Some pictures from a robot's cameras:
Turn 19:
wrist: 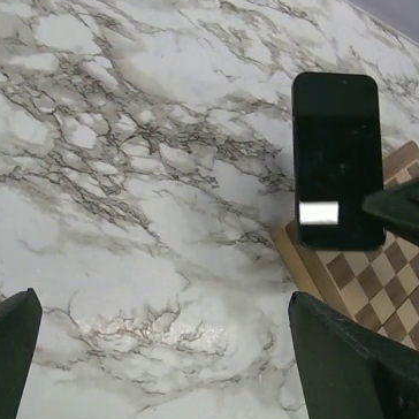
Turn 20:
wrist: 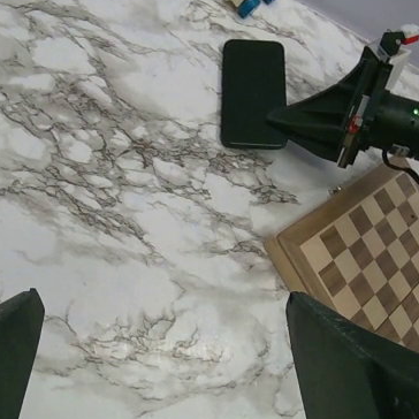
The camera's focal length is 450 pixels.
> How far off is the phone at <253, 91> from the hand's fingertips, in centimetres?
around 42.1 cm
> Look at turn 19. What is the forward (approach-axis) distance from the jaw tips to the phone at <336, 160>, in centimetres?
around 19.9 cm
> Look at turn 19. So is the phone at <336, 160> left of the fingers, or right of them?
right
